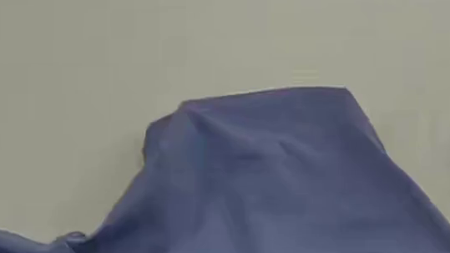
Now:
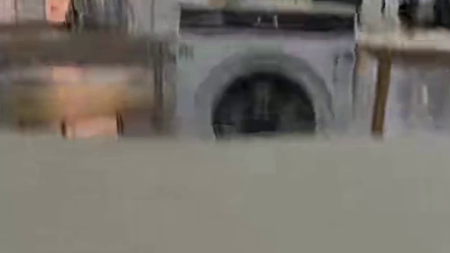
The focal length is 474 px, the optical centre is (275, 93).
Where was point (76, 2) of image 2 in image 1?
out of view
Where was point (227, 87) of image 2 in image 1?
out of view
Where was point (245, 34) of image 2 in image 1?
out of view
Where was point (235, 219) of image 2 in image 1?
[241, 3]
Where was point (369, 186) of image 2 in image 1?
out of view
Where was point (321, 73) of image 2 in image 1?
out of view
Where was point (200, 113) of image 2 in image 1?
out of view
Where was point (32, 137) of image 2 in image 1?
out of view
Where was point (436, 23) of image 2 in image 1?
out of view
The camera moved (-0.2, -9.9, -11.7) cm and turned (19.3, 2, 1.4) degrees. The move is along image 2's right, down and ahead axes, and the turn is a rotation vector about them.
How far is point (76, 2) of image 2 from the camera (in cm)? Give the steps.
In image 1: out of view, so can't triangulate
Estimated depth ≈ 168.7 cm
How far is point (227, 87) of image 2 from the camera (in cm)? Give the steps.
In image 1: out of view, so can't triangulate
Estimated depth ≈ 154.7 cm
